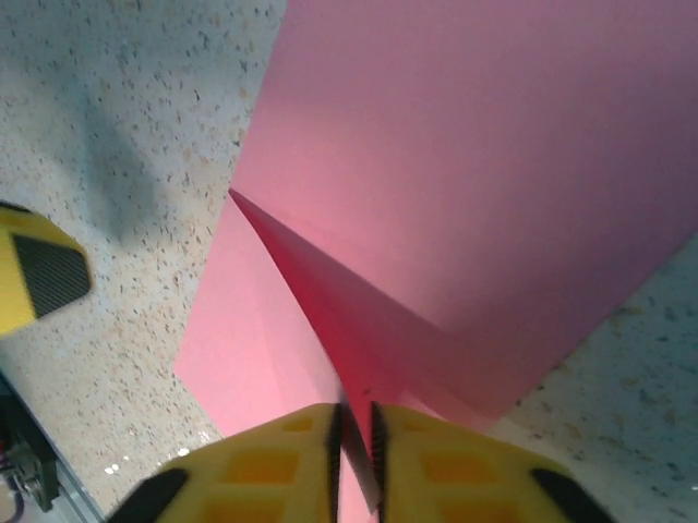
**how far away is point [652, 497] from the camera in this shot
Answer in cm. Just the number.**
7.7

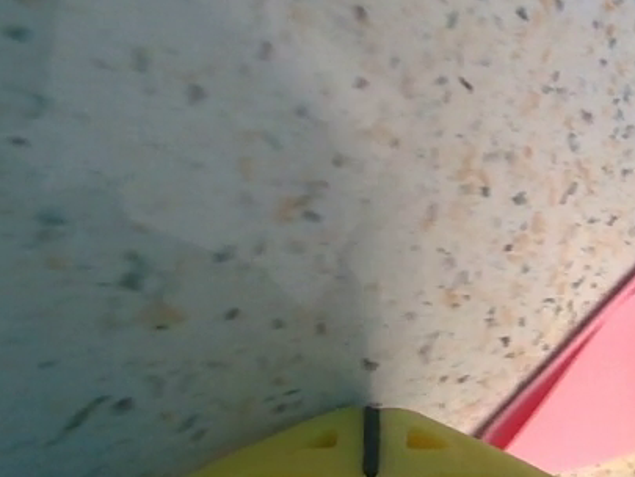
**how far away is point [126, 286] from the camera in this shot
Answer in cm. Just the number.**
6.9

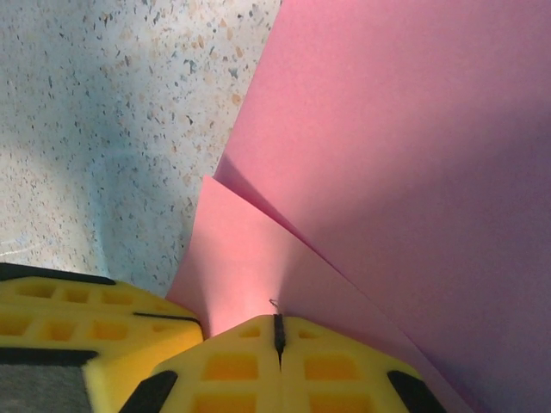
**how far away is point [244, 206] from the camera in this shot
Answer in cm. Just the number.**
9.4

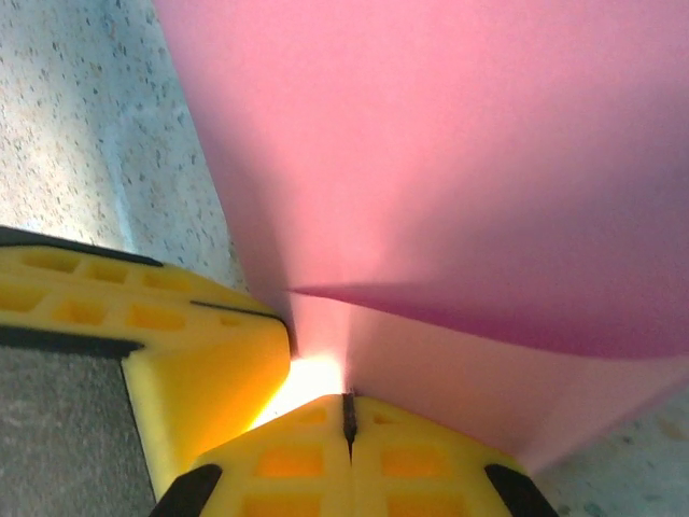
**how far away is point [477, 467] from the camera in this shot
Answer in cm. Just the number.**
6.1

